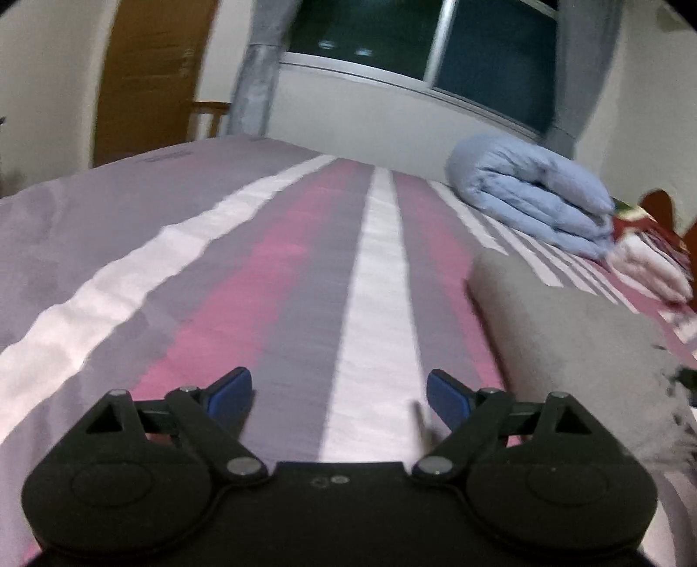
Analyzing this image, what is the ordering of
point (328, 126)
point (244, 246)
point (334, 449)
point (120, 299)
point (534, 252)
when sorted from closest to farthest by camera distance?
1. point (334, 449)
2. point (120, 299)
3. point (244, 246)
4. point (534, 252)
5. point (328, 126)

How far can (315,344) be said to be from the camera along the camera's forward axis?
0.659 ft

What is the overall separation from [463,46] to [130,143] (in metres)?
1.951

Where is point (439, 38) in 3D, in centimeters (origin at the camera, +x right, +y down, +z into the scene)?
(51.3, -135.0, 124.2)

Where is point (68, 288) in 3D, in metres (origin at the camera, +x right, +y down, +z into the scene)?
(-0.201, -0.007, 0.177)

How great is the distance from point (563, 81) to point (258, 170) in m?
1.720

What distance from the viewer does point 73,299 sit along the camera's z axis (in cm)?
17.0

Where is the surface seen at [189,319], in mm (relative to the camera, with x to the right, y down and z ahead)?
(-96, 14, 190)

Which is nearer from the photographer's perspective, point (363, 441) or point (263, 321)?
point (363, 441)

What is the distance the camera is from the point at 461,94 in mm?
1384

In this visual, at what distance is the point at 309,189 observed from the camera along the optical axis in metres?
0.546

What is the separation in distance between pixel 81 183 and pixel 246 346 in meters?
0.433

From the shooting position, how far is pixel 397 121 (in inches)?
56.90

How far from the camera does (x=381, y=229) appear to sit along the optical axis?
431mm

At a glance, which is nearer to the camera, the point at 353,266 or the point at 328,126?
the point at 353,266

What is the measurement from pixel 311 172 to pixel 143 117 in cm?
147.4

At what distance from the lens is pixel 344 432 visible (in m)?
0.147

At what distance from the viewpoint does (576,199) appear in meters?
0.715

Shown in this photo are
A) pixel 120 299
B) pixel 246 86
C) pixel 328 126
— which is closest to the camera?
pixel 120 299

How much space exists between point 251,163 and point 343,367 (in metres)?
0.603

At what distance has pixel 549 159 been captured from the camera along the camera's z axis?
691mm

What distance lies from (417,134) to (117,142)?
1737mm

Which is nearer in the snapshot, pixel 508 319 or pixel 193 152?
pixel 508 319
